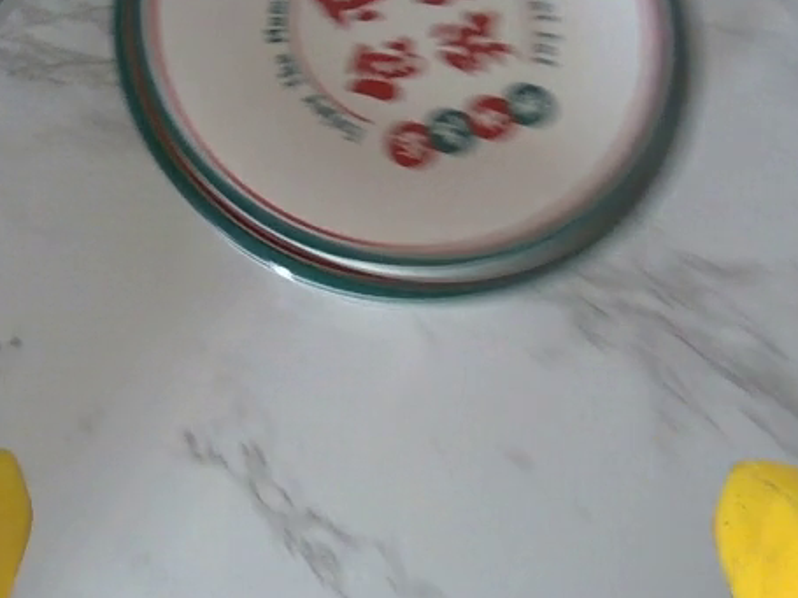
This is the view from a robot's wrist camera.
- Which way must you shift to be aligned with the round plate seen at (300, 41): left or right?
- Left.
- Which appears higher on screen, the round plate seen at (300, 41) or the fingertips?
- The round plate seen at (300, 41).
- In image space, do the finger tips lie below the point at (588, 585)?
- No.
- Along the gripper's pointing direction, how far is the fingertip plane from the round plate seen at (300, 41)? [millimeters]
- Approximately 179 millimeters.
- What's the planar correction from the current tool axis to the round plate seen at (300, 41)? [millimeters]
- Left: 27 millimeters; up: 27 millimeters.
